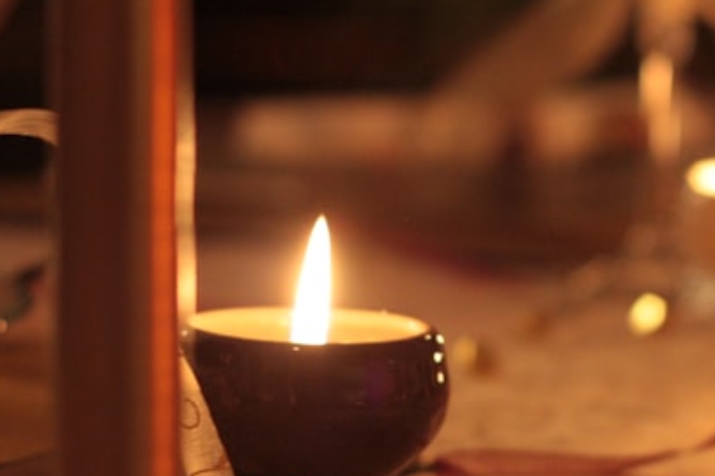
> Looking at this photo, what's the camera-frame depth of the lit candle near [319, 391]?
69.6 centimetres
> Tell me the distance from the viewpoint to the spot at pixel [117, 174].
56.7 centimetres
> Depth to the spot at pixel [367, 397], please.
69.8 centimetres
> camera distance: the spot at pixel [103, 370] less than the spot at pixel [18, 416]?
Yes
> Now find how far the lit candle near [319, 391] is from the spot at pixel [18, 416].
11.2 centimetres
